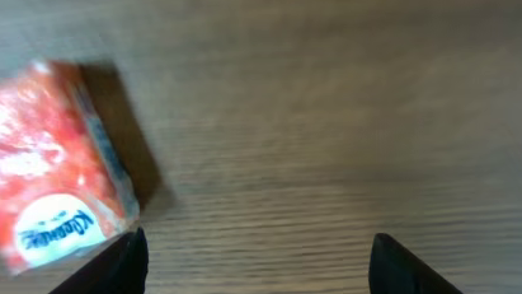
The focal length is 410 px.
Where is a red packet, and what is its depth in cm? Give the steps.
Pixel: (31, 148)
Edges: (2, 83), (80, 250)
Size in pixels = √((80 - 2)² + (250 - 83)²) = 184 px
Actual size ≈ 7.1 cm
Distance from the camera = focal length × actual size / size in pixels = 410 × 7.1 / 184 = 15.8 cm
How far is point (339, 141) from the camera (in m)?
0.170
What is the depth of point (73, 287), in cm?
6.6
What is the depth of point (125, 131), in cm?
18.2
